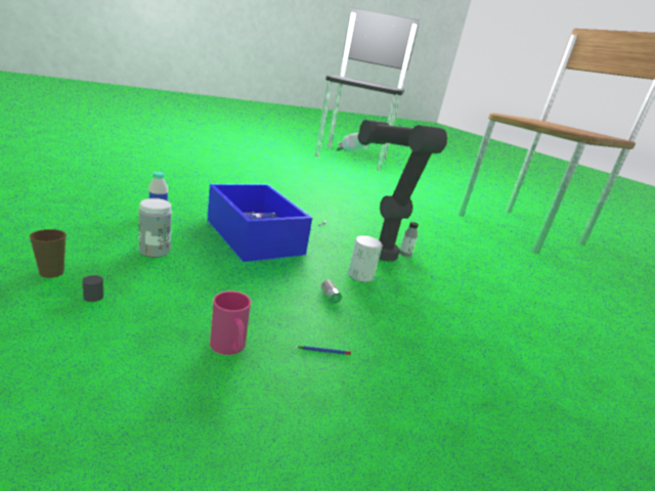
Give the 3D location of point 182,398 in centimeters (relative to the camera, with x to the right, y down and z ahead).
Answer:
(-23.3, 24.6, 66.8)

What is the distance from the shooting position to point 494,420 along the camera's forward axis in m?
0.75

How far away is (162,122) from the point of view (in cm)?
260.8

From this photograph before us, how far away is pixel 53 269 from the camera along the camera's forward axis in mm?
892

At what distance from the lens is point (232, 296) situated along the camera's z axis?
2.630 ft

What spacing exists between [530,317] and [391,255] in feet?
1.38

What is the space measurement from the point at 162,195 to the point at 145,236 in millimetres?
257

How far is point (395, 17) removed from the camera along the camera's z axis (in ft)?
8.16

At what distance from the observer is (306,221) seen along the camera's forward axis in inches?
46.45

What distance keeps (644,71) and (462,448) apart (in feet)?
5.57

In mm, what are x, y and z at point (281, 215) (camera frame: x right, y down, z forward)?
(-144, -96, 1317)

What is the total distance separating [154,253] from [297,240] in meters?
0.38

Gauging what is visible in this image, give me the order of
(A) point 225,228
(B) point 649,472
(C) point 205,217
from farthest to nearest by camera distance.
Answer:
(C) point 205,217
(A) point 225,228
(B) point 649,472

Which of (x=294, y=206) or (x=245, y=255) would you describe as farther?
(x=294, y=206)

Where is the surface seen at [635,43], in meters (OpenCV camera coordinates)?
(1.201, -0.789, 1.623)

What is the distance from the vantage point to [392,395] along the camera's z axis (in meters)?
0.76

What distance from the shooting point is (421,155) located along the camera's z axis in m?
1.14

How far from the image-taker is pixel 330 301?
100.3cm

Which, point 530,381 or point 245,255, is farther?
point 245,255

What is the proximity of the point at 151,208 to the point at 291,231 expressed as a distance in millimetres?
364

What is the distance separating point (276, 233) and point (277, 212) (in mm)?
211

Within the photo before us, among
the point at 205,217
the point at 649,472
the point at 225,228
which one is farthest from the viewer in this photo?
the point at 205,217

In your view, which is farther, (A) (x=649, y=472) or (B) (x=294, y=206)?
(B) (x=294, y=206)
